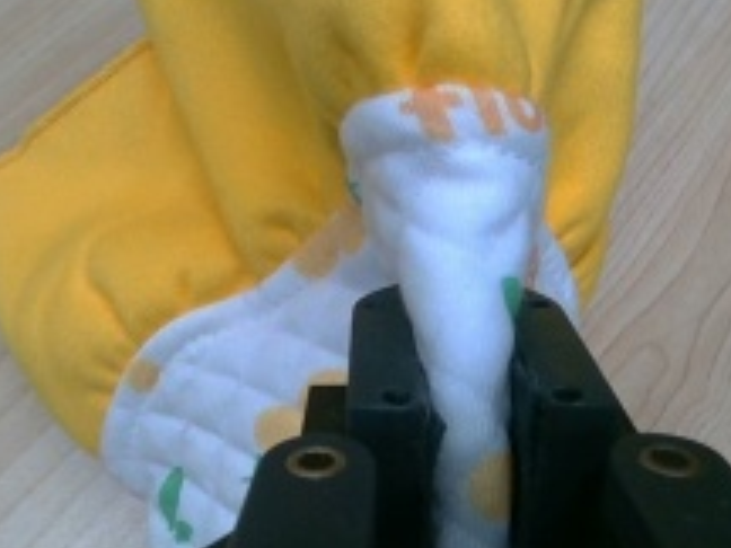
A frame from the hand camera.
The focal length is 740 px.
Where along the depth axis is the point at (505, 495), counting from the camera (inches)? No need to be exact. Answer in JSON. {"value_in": 3}
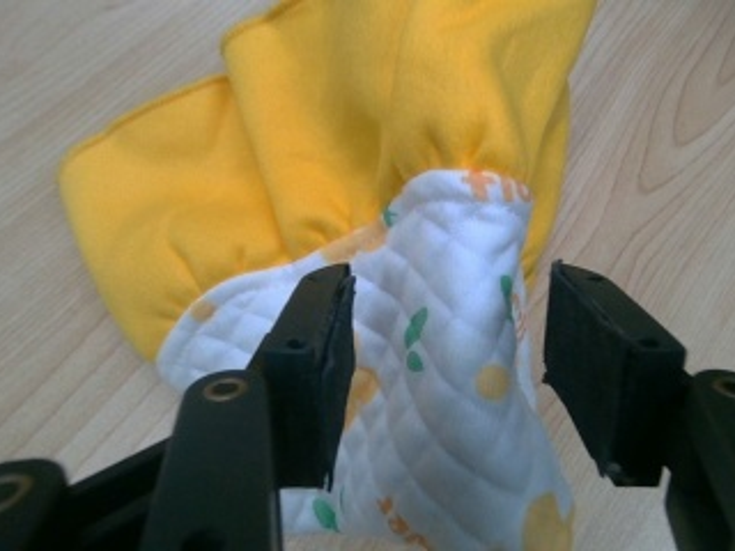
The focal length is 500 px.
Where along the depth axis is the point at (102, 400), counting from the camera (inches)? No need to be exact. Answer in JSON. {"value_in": 7}
